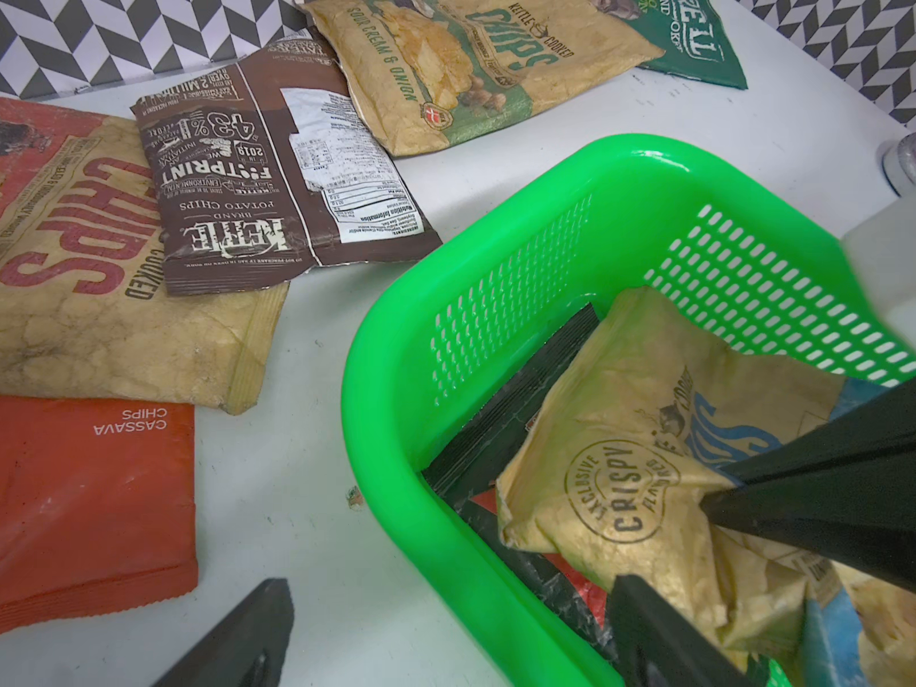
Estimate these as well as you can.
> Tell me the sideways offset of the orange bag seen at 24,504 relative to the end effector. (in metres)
Left by 0.178 metres.
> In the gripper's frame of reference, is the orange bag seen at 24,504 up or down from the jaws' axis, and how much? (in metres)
Down by 0.039 metres.
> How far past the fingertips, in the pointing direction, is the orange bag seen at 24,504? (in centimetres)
6.2 centimetres.
